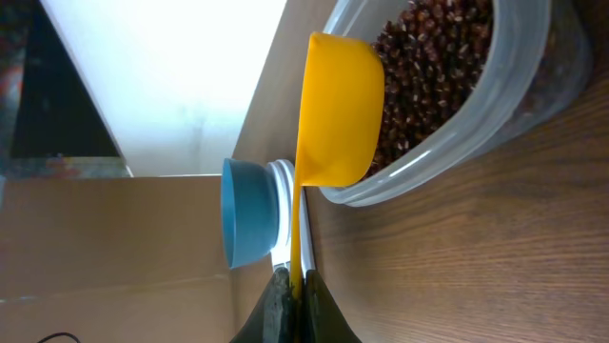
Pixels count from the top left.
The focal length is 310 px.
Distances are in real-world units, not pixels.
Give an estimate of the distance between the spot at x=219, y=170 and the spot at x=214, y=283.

About 441 mm.

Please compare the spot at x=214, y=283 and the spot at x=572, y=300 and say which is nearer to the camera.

The spot at x=572, y=300.

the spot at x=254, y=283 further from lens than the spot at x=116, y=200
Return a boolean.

False

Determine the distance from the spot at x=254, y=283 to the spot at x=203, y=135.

About 473 mm.

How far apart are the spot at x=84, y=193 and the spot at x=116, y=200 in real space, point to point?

About 110 mm.

